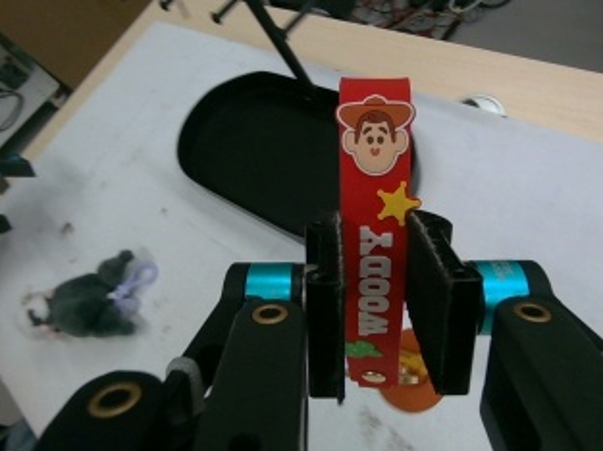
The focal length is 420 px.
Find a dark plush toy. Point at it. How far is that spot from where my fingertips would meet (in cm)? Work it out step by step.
Where the fingertips would meet: at (363, 263), depth ≈ 11.2 cm
Dark plush toy: at (89, 311), depth ≈ 41.2 cm
Forward = object depth - fingertip depth = 41.2 - 11.2 = 30.0 cm
Right of the fingertips ≈ -24.7 cm
Down from the fingertips ≈ 7.0 cm
Straight-line distance = √(forward² + right² + down²) = √(30.0² + (-24.7)² + 7.0²) = 39.5 cm
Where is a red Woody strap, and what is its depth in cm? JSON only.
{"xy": [374, 110], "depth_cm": 9.8}
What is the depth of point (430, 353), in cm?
8.9
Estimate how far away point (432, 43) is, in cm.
47.2
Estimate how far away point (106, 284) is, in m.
0.433
